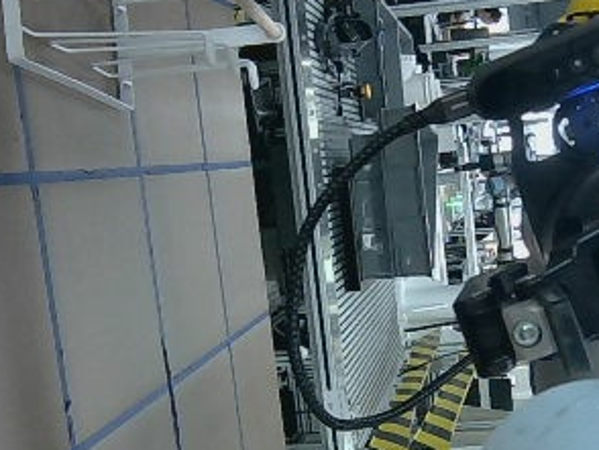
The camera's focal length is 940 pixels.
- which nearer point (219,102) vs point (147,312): Point (147,312).
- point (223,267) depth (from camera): 51.6 inches.
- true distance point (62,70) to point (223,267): 18.7 inches.
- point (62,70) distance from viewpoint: 35.2 inches.
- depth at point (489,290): 11.8 inches.
